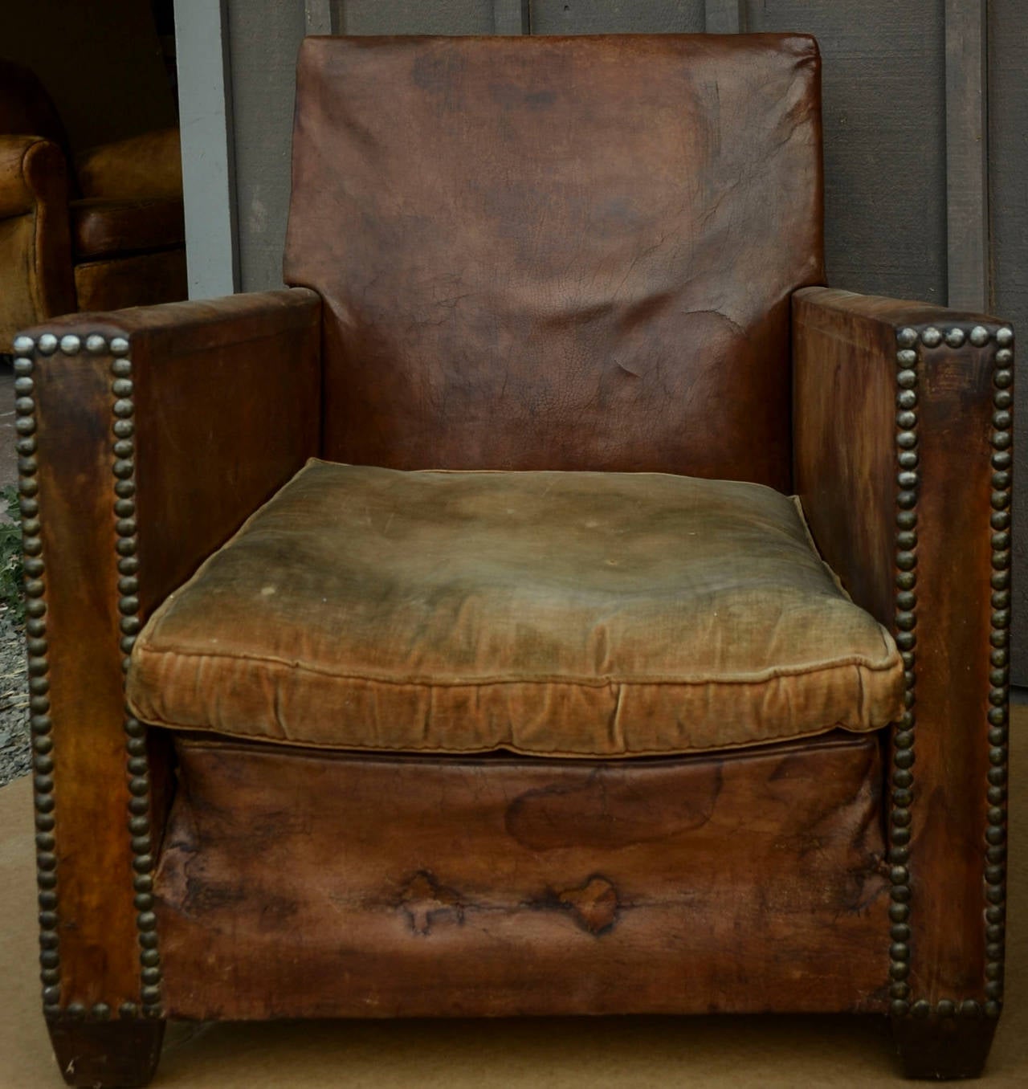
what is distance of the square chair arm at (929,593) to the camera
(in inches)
64 in.
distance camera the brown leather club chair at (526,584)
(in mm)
1684 mm.
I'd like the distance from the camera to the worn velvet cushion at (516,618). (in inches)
64 in.
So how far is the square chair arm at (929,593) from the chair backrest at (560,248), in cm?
73 cm.
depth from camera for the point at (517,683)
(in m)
1.59 m.
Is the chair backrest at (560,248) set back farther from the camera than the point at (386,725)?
Yes.
